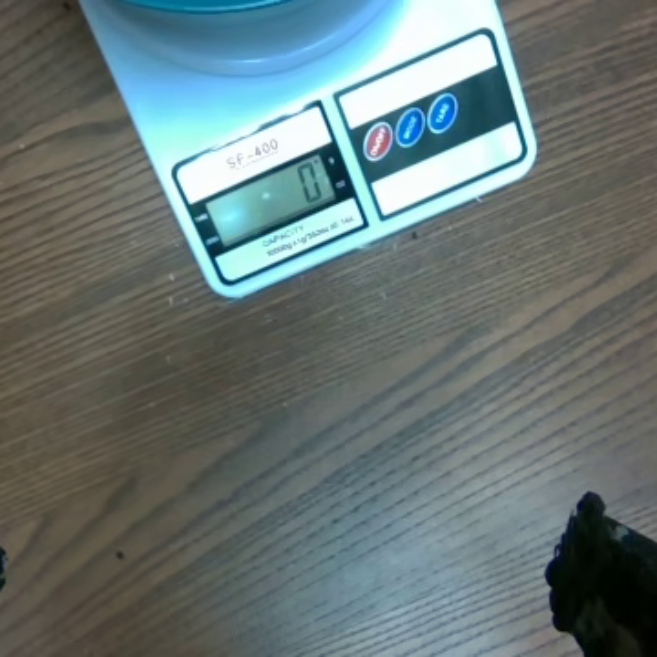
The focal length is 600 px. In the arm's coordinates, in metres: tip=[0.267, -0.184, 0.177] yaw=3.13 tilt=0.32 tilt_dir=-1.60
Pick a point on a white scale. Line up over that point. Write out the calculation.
White scale: pixel (329, 137)
Where the gripper would land: (284, 347)
Gap right in the picture ≈ 0.018 m
Gap up in the picture ≈ 0.091 m
Picture right, in the arm's axes = (cos(yaw), sin(yaw)) = (cos(3.13), sin(3.13)) = (-1.000, 0.012)
Picture up, in the arm's axes = (-sin(yaw), cos(yaw)) = (-0.012, -1.000)
Move = gap right × picture right + gap up × picture up = 0.018 × (-1.000, 0.012) + 0.091 × (-0.012, -1.000) = (-0.019, -0.091) m
Goal = tip + move = (0.267, -0.184) + (-0.019, -0.091) = (0.248, -0.275) m
Distance to move = √((-0.019)² + (-0.091)²) = 0.093 m
Lined up before moving (within 0.02 m)? 0.093 ≥ 0.02, so no
